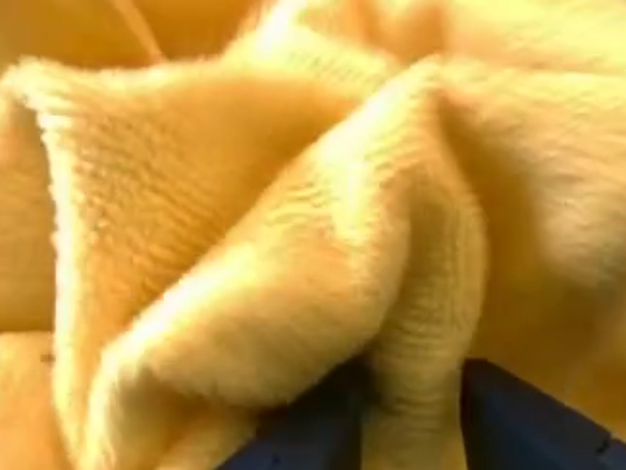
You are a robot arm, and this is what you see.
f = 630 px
Q1. How far is pixel column 538, row 176 from pixel column 555, row 143, in cm?
A1. Approx. 0.6cm

Q2. Camera-to-pixel column 555, row 143 range, in cm?
A2. Approx. 9.5cm

Q3. Straight-line distance, pixel column 201, row 232 to pixel column 237, row 126, in cm?
A3. Approx. 1.8cm

